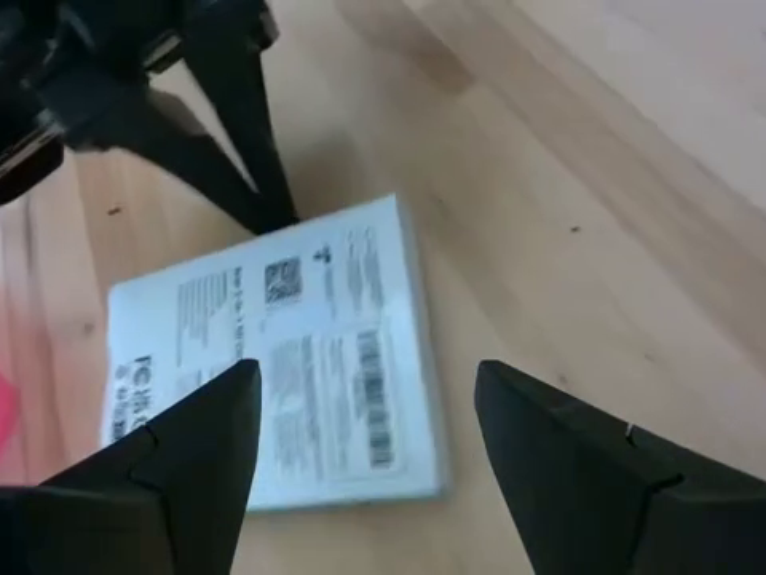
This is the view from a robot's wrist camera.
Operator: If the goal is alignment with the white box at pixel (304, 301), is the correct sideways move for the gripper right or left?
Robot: Left
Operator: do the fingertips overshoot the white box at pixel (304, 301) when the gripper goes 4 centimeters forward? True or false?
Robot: False
